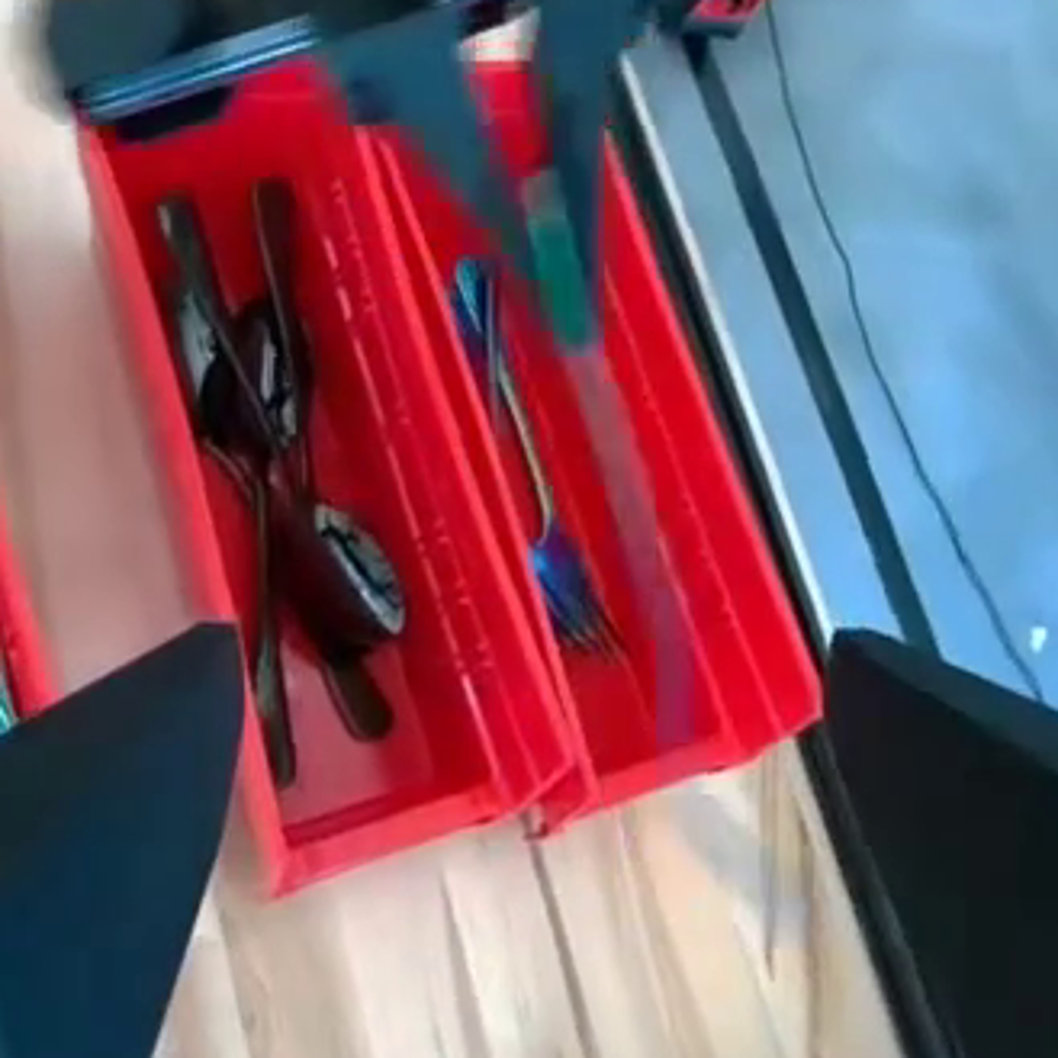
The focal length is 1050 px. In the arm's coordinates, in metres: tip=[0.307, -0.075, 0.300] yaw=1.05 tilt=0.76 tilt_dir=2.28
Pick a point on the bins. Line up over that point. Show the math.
Bins: pixel (532, 693)
Where the gripper would land: (216, 820)
Gap right in the image: about 0.091 m
Gap up in the image: about 0.037 m
Image right, in the arm's axes = (cos(yaw), sin(yaw)) = (cos(1.05), sin(1.05)) = (0.498, 0.867)
Image up, in the arm's axes = (-sin(yaw), cos(yaw)) = (-0.867, 0.498)
Move = gap right * image right + gap up * image up = 0.091 * (0.498, 0.867) + 0.037 * (-0.867, 0.498) = (0.013, 0.097) m
Target = tip + move = (0.307, -0.075) + (0.013, 0.097) = (0.320, 0.022) m
Length of the move = sqrt(0.013^2 + 0.097^2) = 0.098 m
Lined up already (within 0.02 m)? 0.098 >= 0.02, so no
